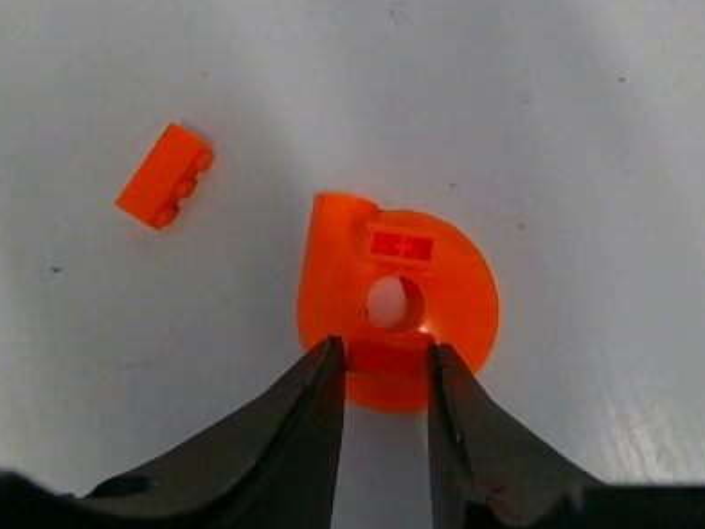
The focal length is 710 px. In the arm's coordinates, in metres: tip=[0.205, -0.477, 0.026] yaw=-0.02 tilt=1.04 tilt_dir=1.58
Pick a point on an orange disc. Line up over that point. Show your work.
Orange disc: at (364, 243)
Spot straight below the gripper: (384, 358)
Gap right in the image ~ -0.004 m
Gap up in the image ~ 0.024 m
Image right, in the arm's axes = (cos(yaw), sin(yaw)) = (cos(-0.02), sin(-0.02)) = (1.000, -0.020)
Image up, in the arm's axes = (-sin(yaw), cos(yaw)) = (0.020, 1.000)
Move = gap right * image right + gap up * image up = -0.004 * (1.000, -0.020) + 0.024 * (0.020, 1.000) = (-0.004, 0.024) m
Goal = tip + move = (0.205, -0.477) + (-0.004, 0.024) = (0.201, -0.453) m
Length of the move = sqrt((-0.004)**2 + 0.024**2) = 0.024 m
Lined up to begin with (within 0.02 m)? 0.024 >= 0.02, so no
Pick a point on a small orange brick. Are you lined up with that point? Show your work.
Small orange brick: at (180, 157)
Spot straight below the gripper: (384, 358)
Gap right in the image ~ -0.049 m
Gap up in the image ~ 0.046 m
Image right, in the arm's axes = (cos(yaw), sin(yaw)) = (cos(-0.02), sin(-0.02)) = (1.000, -0.020)
Image up, in the arm's axes = (-sin(yaw), cos(yaw)) = (0.020, 1.000)
Move = gap right * image right + gap up * image up = -0.049 * (1.000, -0.020) + 0.046 * (0.020, 1.000) = (-0.048, 0.047) m
Goal = tip + move = (0.205, -0.477) + (-0.048, 0.047) = (0.157, -0.430) m
Length of the move = sqrt((-0.048)**2 + 0.047**2) = 0.067 m
Lined up (within 0.02 m)? 0.067 >= 0.02, so no
